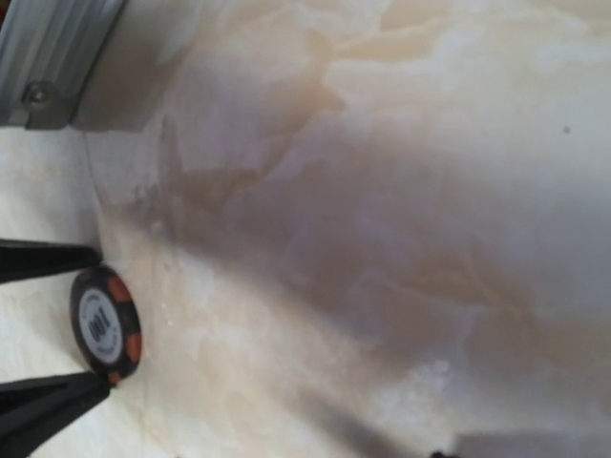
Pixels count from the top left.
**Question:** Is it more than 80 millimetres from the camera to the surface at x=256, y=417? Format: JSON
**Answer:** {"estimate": true}

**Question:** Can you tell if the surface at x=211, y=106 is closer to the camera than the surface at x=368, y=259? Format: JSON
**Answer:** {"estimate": false}

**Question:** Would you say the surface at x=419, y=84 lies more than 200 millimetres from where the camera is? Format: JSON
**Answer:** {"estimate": false}

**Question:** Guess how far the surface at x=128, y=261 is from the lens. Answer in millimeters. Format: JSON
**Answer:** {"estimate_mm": 147}

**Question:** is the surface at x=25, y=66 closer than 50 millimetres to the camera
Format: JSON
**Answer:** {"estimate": false}

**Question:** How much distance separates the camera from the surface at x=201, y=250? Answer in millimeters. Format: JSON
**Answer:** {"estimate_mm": 127}

